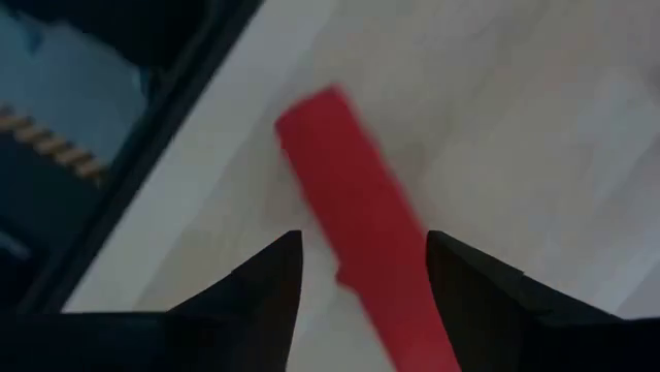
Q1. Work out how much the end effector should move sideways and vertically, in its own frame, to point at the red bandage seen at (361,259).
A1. Right by 0.1 in, down by 1.0 in.

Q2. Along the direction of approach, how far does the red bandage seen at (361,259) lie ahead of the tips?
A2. 1.2 in.

